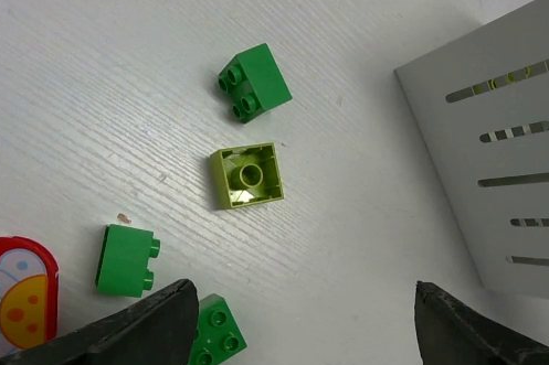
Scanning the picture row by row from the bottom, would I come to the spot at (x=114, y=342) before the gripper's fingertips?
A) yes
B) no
A)
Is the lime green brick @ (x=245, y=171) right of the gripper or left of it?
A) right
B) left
B)
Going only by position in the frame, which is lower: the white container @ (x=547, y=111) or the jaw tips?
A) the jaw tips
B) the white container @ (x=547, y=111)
A)
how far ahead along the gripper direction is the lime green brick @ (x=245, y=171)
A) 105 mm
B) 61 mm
A)
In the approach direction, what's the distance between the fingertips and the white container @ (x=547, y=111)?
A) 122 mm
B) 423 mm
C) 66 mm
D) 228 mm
A)
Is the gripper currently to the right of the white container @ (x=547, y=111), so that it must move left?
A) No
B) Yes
A)
